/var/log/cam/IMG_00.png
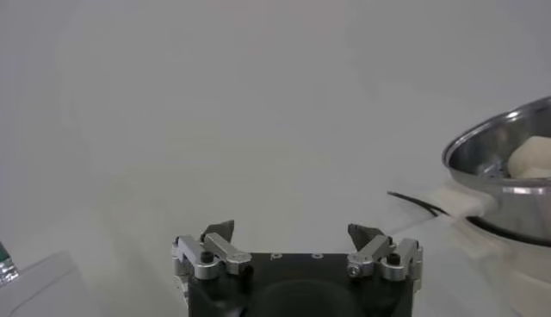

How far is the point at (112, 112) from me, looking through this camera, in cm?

63.3 cm.

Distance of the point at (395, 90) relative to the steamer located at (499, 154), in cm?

24.9 cm.

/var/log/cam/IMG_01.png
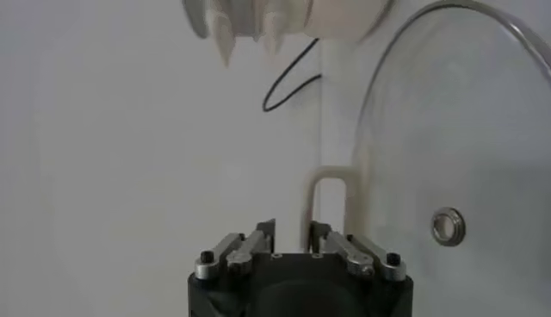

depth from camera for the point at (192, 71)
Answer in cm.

62.4 cm.

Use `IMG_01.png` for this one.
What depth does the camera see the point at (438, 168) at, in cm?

22.9 cm.

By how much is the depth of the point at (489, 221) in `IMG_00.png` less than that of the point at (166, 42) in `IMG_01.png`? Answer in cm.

28.3 cm.

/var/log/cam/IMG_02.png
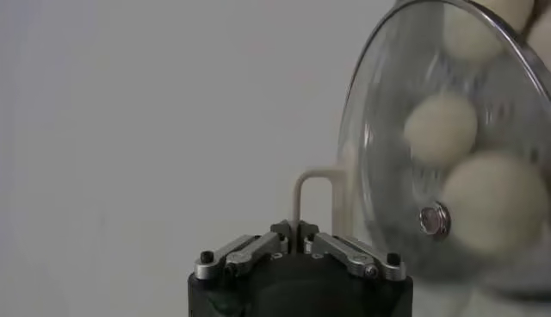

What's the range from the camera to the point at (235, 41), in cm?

54.2 cm.

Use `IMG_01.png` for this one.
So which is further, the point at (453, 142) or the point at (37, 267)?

The point at (37, 267).

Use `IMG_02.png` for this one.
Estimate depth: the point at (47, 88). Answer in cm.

53.0 cm.

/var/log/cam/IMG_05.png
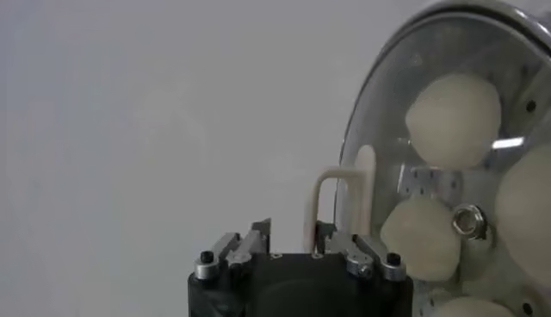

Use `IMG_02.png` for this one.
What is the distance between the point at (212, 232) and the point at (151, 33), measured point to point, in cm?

39.2 cm.

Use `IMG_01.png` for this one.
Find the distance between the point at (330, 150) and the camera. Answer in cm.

56.1 cm.

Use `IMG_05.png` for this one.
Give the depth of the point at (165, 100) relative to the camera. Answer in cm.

52.8 cm.

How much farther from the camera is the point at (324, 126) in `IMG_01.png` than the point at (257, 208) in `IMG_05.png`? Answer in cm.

8.2 cm.

